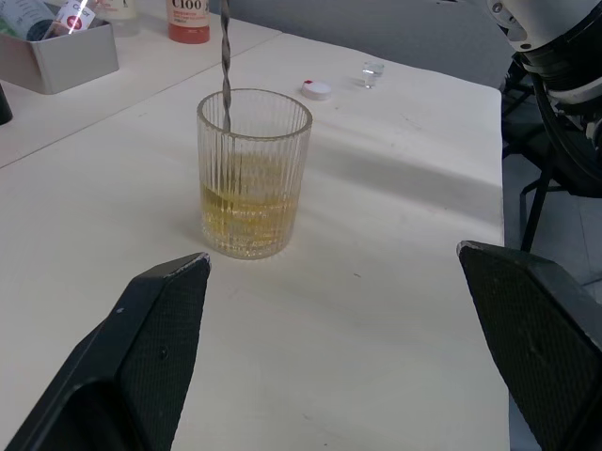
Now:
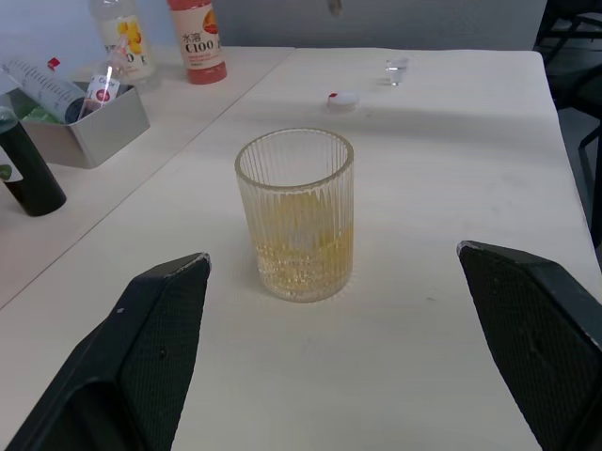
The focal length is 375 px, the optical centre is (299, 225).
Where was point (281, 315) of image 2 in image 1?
[215, 265]
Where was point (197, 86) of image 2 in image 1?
[176, 43]
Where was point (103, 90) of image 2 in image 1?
[75, 17]
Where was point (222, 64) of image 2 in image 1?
[206, 27]
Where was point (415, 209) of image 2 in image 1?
[360, 197]
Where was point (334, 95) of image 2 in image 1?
[309, 82]
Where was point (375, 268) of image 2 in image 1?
[312, 240]
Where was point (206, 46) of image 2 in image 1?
[193, 5]
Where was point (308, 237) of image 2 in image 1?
[255, 190]
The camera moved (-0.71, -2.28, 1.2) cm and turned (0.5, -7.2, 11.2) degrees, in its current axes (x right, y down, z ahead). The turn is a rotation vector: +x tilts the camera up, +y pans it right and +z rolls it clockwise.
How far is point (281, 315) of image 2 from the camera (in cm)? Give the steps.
Same point in image 1: (215, 265)
Lens distortion: small
Corrected for the turn = (215, 265) rotated by (-0.5, 7.2, -11.2) degrees = (272, 278)
Parallax in y = 278 - 315 = -37 px
Pixels from centre = 278 - 225 = 53 px
Depth = (focal length * move down - pixels from centre * move ahead) / parallax = (375 * (-2.28) - 53 * 1.2) / (-37) = (-855 - 63.6) / (-37) = -918.6 / (-37) = 24.8 cm
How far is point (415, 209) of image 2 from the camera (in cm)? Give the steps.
Same point in image 1: (360, 197)
Lens distortion: small
Corrected for the turn = (360, 197) rotated by (-0.5, 7.2, -11.2) degrees = (403, 183)
Parallax in y = 183 - 209 = -26 px
Pixels from centre = 183 - 225 = -42 px
Depth = (focal length * move down - pixels from centre * move ahead) / parallax = (375 * (-2.28) - (-42) * 1.2) / (-26) = (-855 - (-50.4)) / (-26) = -804.6 / (-26) = 30.9 cm
